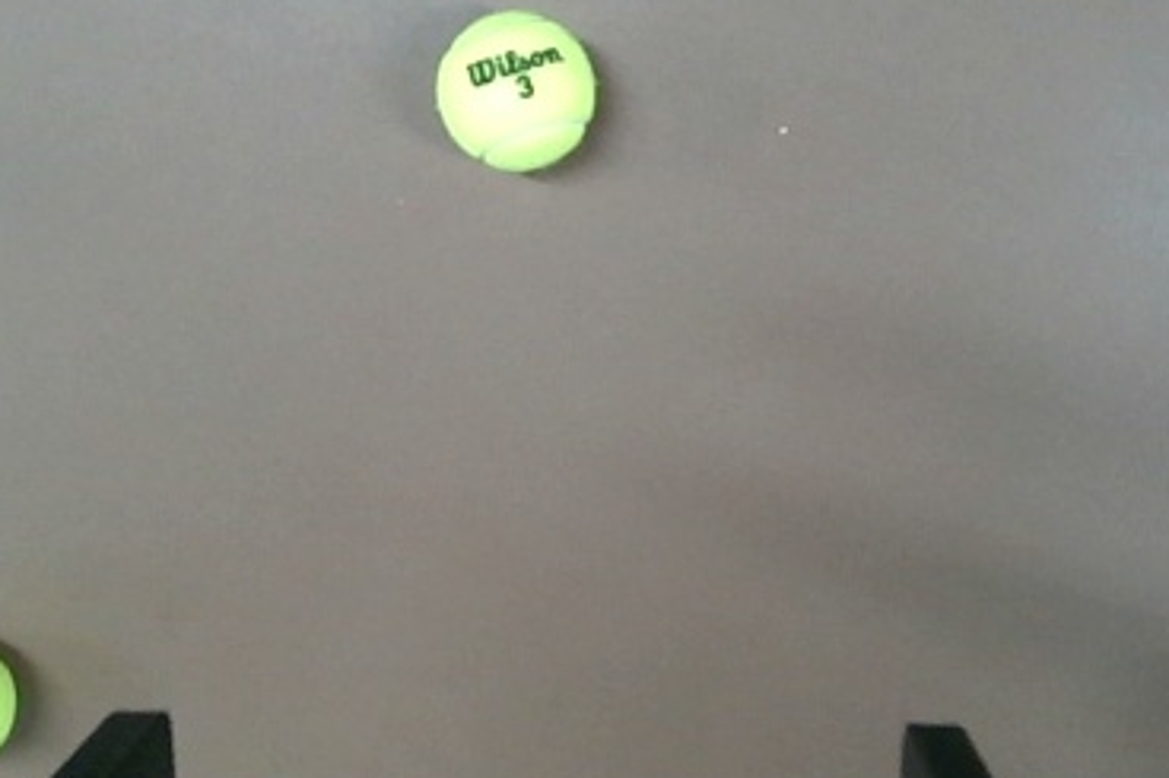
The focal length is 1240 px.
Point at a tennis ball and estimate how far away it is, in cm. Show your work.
Position in the image: (519, 90)
Endpoints: (445, 54), (587, 125)
Size in pixels = sqrt((587 - 445)^2 + (125 - 54)^2) = 159 px
Physical size ≈ 6.7 cm
Depth = focal length * physical size / size in pixels = 1240 * 6.7 / 159 = 52.3 cm
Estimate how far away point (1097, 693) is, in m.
0.622
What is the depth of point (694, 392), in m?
0.600
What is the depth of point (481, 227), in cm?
58.8
